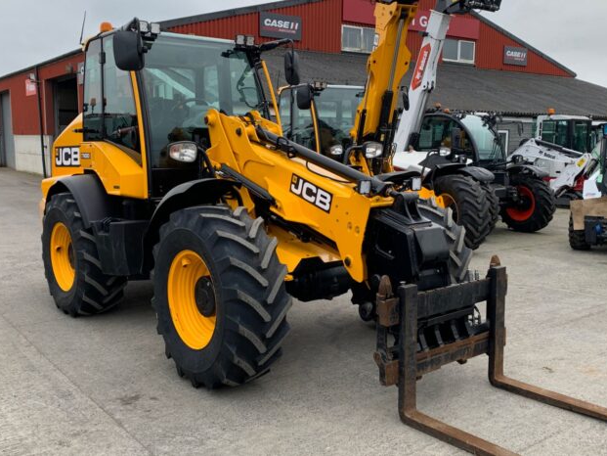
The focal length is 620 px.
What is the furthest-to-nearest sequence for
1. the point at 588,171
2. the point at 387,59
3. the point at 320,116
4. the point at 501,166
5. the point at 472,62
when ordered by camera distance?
the point at 472,62
the point at 588,171
the point at 501,166
the point at 320,116
the point at 387,59

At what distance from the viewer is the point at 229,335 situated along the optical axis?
13.0 ft

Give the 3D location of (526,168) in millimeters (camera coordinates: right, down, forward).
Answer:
(4305, -1142, 11818)

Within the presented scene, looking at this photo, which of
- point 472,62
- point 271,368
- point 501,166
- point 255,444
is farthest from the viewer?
point 472,62

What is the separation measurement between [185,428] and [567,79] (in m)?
34.0

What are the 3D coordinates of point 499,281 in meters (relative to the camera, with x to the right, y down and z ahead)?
(1.31, 0.35, 4.08)

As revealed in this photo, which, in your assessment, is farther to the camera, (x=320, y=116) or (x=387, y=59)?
(x=320, y=116)

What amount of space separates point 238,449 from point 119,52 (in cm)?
300

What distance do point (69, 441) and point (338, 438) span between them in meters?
1.57

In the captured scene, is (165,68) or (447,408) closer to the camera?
(447,408)

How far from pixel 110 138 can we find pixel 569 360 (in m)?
4.54

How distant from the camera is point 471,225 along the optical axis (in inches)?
365

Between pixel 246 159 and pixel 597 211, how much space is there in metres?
7.21

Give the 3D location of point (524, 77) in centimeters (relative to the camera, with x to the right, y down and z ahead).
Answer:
(1091, -741, 3021)

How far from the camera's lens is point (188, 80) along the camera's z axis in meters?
5.62

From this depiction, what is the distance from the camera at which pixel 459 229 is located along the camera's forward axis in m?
4.75

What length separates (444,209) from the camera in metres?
4.91

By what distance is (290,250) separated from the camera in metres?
4.61

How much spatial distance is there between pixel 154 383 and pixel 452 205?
6.42 m

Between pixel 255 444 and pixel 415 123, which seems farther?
pixel 415 123

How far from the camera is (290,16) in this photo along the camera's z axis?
23.0m

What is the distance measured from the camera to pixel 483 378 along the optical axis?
4558mm

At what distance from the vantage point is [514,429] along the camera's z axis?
3759 millimetres
